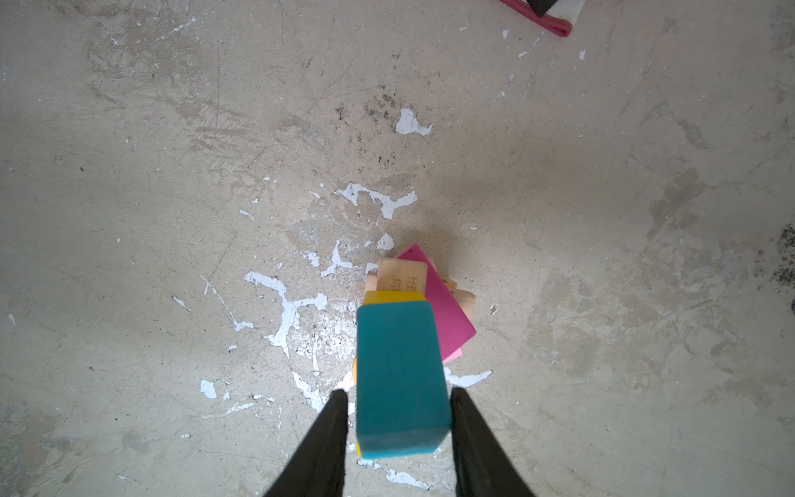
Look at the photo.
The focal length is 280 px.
Operator: I want to know the distance between the gripper fingertips and the teal block at (404,421). (Unit: inches) Answer in JSON.
Robot: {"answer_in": 0.4}
